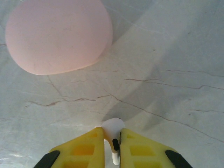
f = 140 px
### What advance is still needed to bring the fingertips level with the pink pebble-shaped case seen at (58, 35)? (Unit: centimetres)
0.6cm

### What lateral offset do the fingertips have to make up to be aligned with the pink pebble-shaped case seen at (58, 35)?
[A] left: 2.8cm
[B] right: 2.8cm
[A]

